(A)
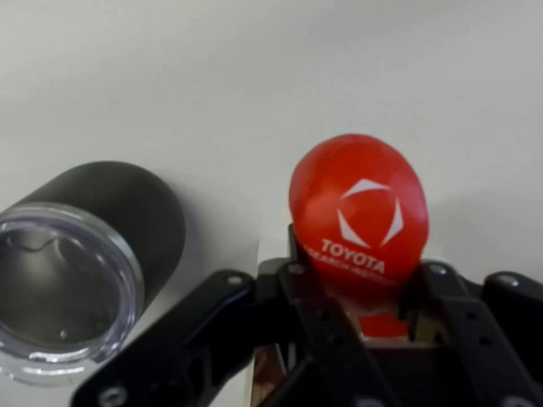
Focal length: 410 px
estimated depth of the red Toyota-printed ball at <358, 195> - 12.9 centimetres
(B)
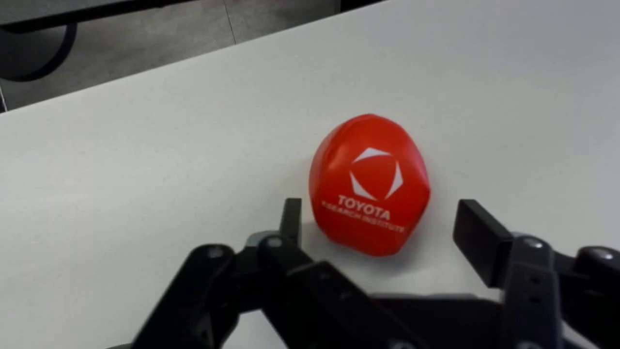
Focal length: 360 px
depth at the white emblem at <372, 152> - 12.8 centimetres
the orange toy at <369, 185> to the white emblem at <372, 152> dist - 1.2 centimetres
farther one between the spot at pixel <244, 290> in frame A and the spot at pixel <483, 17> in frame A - The spot at pixel <483, 17> in frame A
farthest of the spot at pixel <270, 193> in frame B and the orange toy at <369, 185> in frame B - The spot at pixel <270, 193> in frame B
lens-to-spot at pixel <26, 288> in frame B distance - 19.0 centimetres
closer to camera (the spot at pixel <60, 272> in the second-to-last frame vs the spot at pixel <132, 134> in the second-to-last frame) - The spot at pixel <60, 272> in the second-to-last frame
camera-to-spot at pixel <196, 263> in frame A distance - 29.8 centimetres
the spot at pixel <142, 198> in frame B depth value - 18.7 centimetres
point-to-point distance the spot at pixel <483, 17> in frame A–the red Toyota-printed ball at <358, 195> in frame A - 19.2 centimetres
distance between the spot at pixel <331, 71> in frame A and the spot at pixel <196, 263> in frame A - 16.0 centimetres
